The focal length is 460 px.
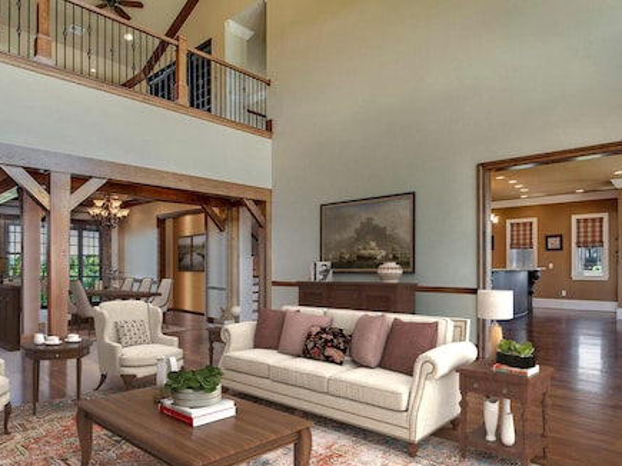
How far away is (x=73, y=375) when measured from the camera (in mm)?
5124

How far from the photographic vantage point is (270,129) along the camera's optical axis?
26.6 feet

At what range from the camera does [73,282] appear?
8131 mm

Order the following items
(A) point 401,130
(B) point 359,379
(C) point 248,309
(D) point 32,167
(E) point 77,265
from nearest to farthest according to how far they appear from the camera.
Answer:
(B) point 359,379 < (D) point 32,167 < (A) point 401,130 < (C) point 248,309 < (E) point 77,265

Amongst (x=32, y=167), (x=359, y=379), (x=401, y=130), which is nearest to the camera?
(x=359, y=379)

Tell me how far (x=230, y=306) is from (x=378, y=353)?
5.69 meters

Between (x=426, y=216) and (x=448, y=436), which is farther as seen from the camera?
(x=426, y=216)

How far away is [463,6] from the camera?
5.80m

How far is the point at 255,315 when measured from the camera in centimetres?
894

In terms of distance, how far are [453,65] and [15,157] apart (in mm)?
5244

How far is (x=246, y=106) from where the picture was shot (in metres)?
8.60

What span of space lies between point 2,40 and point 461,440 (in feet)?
34.7

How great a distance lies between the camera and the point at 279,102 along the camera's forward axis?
807 cm

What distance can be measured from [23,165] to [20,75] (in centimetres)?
101

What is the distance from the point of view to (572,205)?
458 inches

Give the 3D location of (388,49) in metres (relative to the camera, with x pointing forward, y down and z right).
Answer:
(6.57, -2.53, 1.07)

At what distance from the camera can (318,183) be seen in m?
7.37

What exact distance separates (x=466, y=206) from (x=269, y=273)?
369cm

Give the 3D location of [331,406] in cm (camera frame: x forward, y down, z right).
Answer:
(333, 127, 15)

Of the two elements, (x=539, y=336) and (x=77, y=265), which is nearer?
(x=539, y=336)

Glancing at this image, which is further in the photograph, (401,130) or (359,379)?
(401,130)

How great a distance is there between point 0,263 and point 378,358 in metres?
8.97

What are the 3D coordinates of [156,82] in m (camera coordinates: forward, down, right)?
(10.53, -3.32, -3.42)
